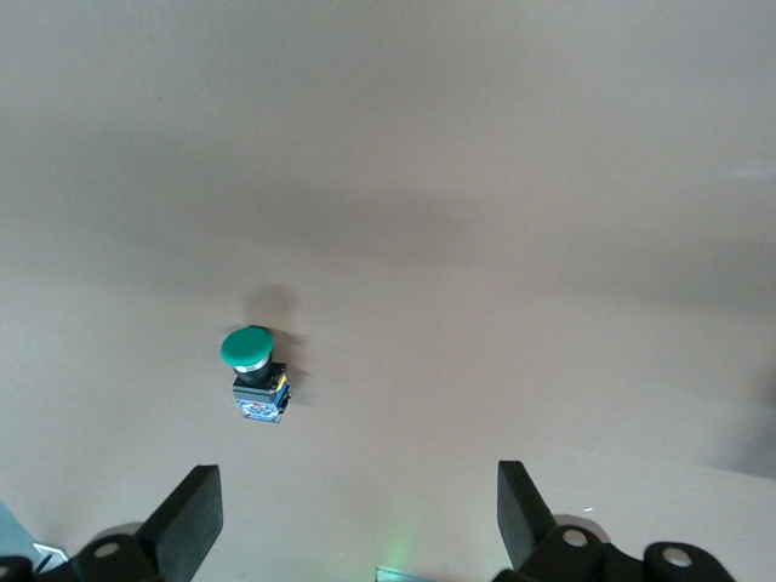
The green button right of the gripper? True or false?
False.
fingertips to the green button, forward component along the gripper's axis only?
It's 18.3 cm.
